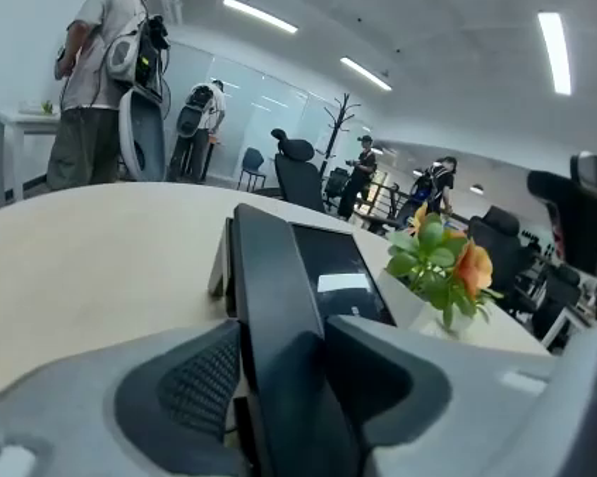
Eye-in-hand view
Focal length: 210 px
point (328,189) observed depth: 506.7 centimetres.
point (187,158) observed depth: 304.1 centimetres.
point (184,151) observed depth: 282.7 centimetres.
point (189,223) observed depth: 33.9 centimetres.
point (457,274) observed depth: 16.5 centimetres.
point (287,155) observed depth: 103.5 centimetres.
